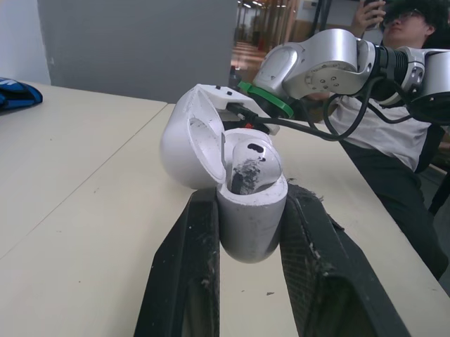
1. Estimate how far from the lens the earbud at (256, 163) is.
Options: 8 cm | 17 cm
8 cm
